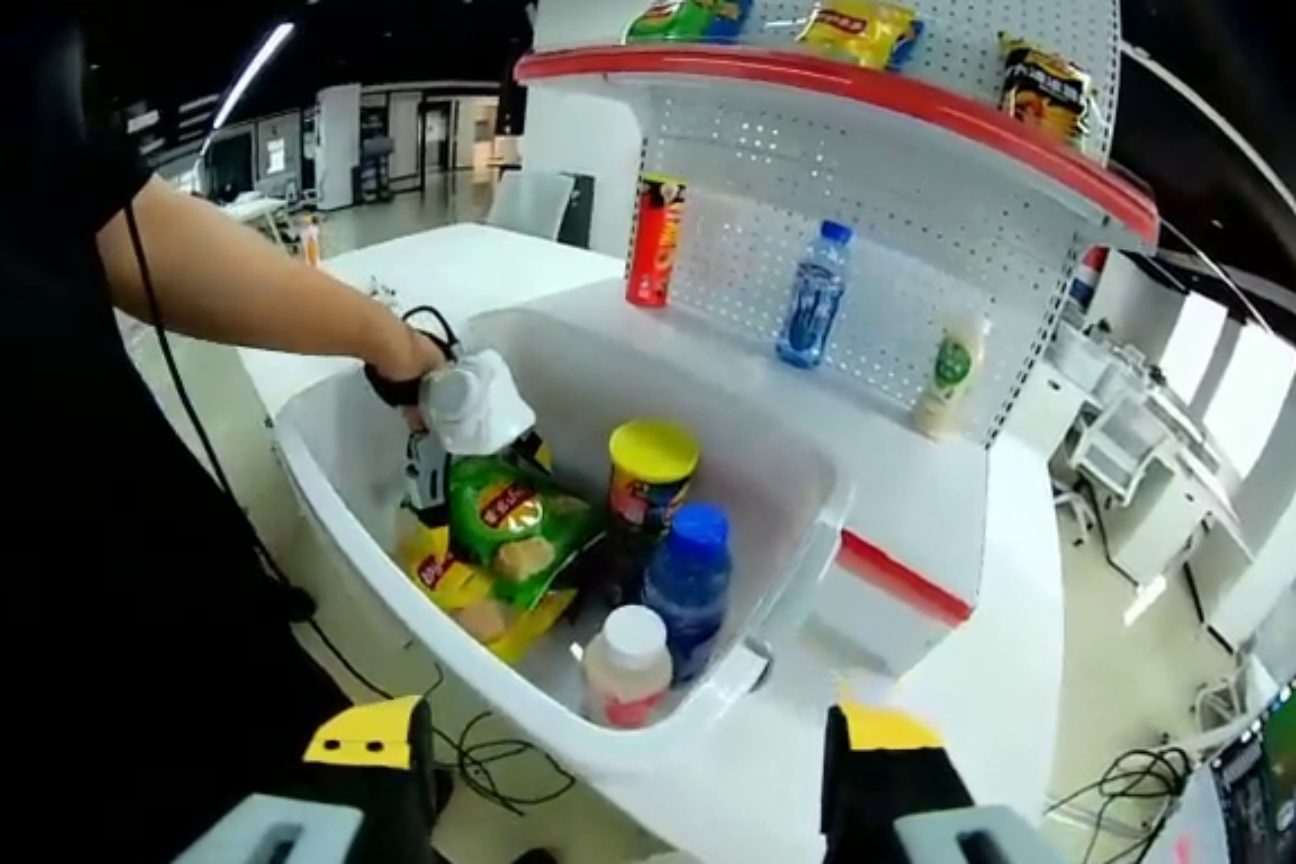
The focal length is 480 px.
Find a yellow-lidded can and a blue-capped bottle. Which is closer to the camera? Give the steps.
Yellow-lidded can: at (651, 451), depth ≈ 36.8 cm
Blue-capped bottle: at (817, 298), depth ≈ 54.9 cm
Compare the depths: 36.8 < 54.9
Closer: yellow-lidded can
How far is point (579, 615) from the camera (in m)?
0.477
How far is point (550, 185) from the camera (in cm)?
166.3
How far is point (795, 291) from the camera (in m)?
0.568
